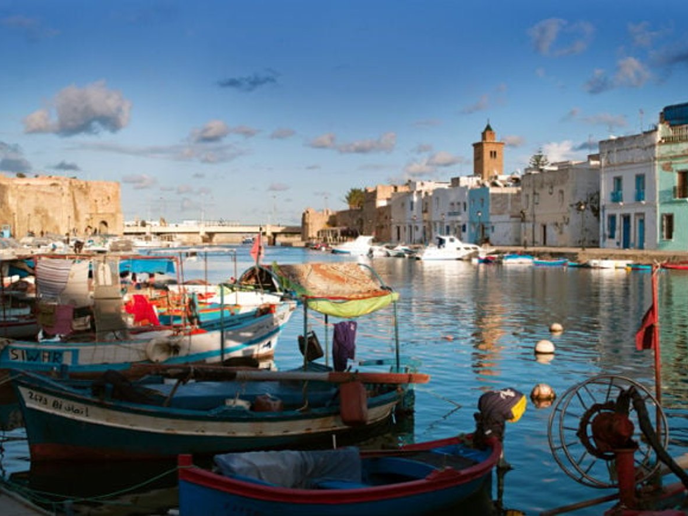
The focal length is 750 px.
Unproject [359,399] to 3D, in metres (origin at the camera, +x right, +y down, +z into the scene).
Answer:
(0.24, 2.18, 11.62)

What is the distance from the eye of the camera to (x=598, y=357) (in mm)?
20180

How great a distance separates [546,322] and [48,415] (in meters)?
20.3

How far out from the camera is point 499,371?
18402 mm

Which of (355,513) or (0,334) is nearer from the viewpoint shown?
(355,513)

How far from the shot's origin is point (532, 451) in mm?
11965

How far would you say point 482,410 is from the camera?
10373 mm

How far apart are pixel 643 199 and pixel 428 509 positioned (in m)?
52.9

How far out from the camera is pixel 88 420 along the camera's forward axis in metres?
10.9

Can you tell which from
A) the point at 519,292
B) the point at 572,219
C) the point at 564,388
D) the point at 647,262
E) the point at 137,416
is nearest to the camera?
the point at 137,416

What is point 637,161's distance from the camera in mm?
56913

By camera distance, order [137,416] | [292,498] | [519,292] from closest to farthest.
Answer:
1. [292,498]
2. [137,416]
3. [519,292]

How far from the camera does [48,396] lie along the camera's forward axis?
10.9 metres

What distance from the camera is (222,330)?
16.8 metres

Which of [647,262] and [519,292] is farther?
[647,262]

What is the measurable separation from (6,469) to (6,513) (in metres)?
4.07

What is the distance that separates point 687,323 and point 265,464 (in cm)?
2186

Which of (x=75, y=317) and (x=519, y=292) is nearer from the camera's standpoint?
(x=75, y=317)

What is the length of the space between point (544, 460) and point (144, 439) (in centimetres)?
603

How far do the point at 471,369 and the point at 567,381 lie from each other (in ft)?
8.07

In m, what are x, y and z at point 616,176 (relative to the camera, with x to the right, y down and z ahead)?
(21.52, -6.45, 59.54)

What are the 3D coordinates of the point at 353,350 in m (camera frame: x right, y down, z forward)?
(0.17, 1.77, 14.41)

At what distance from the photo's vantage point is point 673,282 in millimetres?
43791
